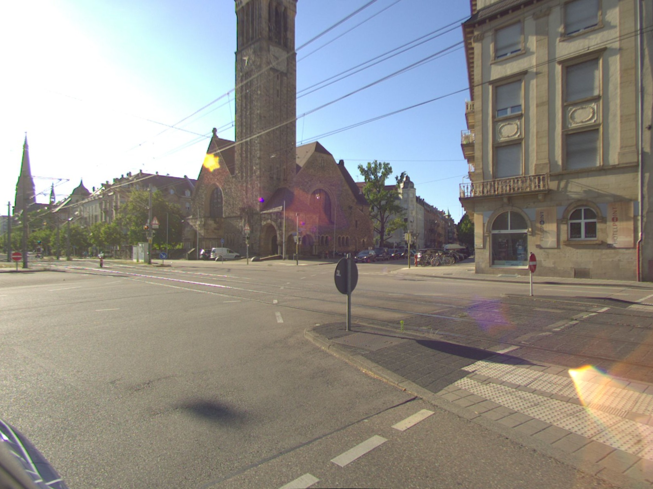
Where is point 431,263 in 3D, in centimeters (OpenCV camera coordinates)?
(950, 168, 3664)

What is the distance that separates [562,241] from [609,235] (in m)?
2.19

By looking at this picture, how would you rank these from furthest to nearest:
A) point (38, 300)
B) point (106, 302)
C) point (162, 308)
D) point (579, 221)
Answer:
point (579, 221) > point (38, 300) > point (106, 302) > point (162, 308)

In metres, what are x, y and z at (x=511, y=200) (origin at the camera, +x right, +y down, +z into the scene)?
(10.88, -2.50, 23.44)

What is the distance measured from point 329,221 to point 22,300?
62728 millimetres

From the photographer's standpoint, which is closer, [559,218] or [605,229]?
[605,229]

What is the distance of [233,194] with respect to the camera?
66553 mm

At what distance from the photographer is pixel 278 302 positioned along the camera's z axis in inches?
458

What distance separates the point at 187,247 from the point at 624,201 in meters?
63.6

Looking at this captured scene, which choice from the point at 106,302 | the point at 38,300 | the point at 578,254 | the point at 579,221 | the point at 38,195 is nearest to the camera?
the point at 106,302

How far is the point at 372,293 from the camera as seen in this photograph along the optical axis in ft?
47.2

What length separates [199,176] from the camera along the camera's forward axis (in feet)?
246

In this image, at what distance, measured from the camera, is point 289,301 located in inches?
470

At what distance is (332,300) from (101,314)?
5969 mm

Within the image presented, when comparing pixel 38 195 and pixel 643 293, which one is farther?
pixel 38 195

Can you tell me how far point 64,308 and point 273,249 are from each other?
5392cm

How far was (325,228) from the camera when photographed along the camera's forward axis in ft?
240

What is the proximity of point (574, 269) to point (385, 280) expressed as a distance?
394 inches

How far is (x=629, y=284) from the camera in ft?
61.6

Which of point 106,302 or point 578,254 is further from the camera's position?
point 578,254

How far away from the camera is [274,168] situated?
6330 centimetres

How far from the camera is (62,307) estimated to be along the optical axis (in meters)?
11.0

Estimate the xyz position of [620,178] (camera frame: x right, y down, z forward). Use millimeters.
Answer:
(14568, -3180, 19587)
